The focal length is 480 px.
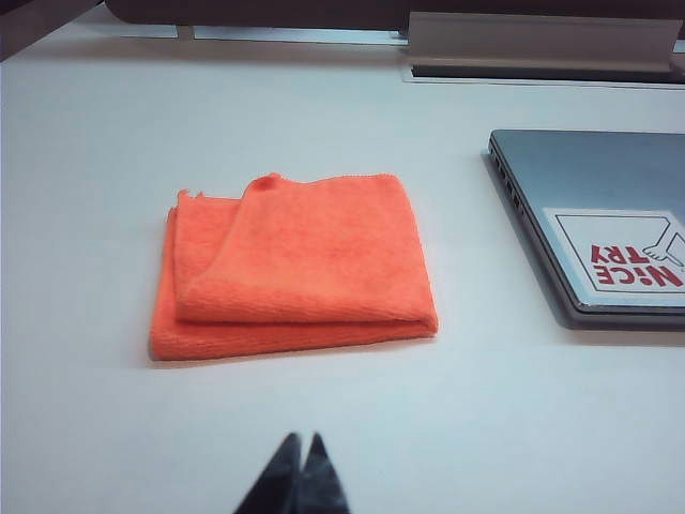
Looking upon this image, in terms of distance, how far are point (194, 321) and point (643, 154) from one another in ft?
1.258

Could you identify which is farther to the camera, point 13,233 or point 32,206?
point 32,206

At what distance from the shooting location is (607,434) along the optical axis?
230 mm

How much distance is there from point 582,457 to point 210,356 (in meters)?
0.186

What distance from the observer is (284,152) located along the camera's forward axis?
1.456ft

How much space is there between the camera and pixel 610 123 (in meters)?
0.514

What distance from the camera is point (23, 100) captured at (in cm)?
52.1

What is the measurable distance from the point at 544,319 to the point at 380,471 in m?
0.138

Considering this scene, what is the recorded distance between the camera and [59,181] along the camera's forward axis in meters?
0.395

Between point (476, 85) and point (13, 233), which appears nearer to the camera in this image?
point (13, 233)

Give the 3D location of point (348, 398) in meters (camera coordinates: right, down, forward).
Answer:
(-0.002, 0.070, 0.241)

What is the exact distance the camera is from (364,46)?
705 millimetres

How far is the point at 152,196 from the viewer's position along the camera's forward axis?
14.99 inches

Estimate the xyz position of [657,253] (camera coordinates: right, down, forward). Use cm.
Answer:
(19.3, -0.3, 30.7)

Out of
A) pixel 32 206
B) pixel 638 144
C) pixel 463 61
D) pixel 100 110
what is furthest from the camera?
pixel 463 61

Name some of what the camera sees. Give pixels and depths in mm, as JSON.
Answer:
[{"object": "orange rag", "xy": [293, 269], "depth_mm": 293}, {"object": "tabletop", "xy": [96, 129], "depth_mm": 470}, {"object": "closed laptop", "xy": [598, 221], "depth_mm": 332}]

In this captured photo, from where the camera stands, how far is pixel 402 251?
314 millimetres

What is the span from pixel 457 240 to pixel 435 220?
0.091ft
